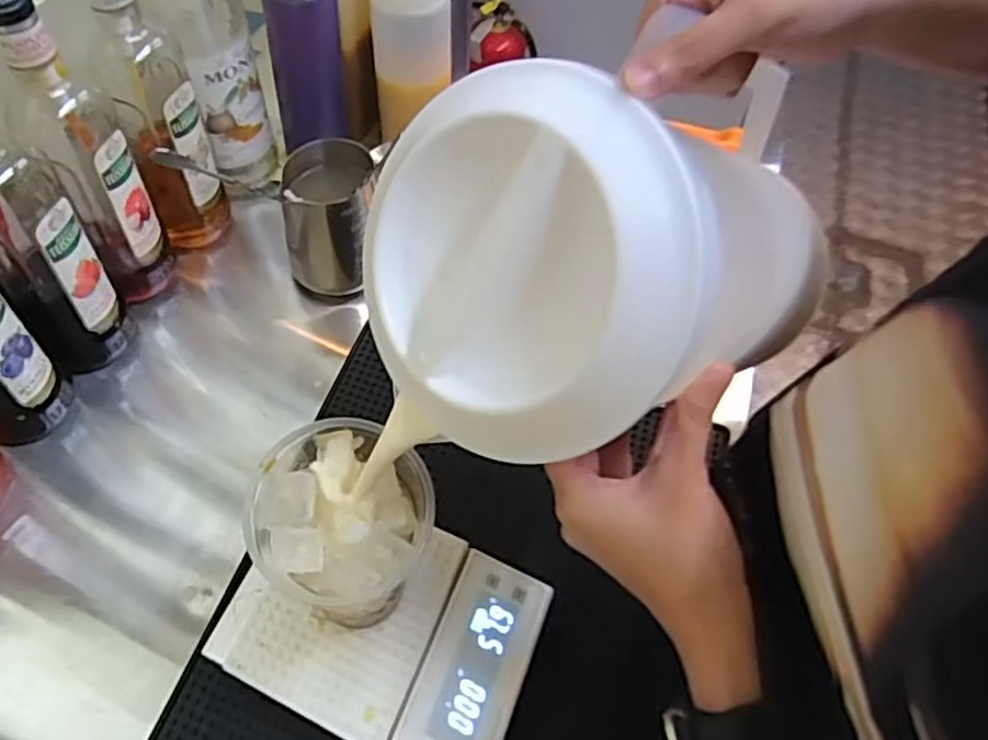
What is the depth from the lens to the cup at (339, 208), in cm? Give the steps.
Edges: (339, 138), (309, 295)
True span across the line of sight ≈ 13.9 cm
Span in the image = √((339 - 309)² + (295 - 138)²) = 160 px
Focal length ≈ 710 px
Depth = focal length · true span / span in the image = 710 · 13.9 / 160 = 61.7 cm
